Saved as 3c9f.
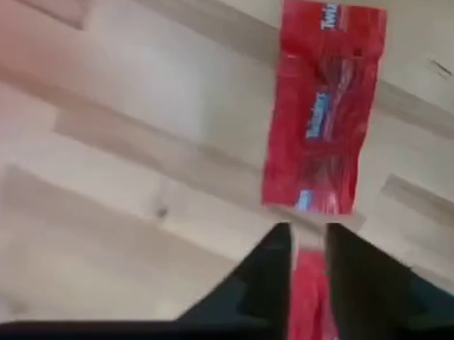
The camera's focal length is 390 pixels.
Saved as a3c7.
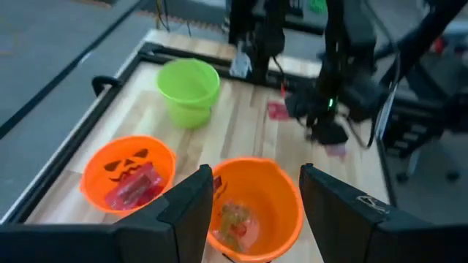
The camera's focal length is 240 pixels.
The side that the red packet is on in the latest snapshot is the left.
